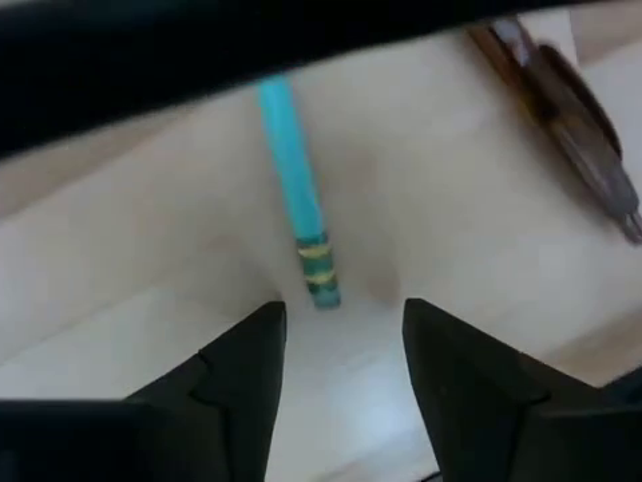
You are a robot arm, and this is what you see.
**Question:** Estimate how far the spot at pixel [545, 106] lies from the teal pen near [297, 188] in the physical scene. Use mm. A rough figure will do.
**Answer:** 59

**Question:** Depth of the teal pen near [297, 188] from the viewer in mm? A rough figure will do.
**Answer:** 96

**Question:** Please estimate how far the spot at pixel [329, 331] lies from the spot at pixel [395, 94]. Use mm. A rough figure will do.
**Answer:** 60

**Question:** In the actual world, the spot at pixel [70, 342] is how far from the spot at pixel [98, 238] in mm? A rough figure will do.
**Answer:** 27

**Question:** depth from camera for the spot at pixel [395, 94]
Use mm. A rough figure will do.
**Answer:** 97

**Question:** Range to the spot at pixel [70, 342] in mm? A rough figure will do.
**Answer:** 100

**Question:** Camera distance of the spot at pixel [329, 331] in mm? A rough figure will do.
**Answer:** 112

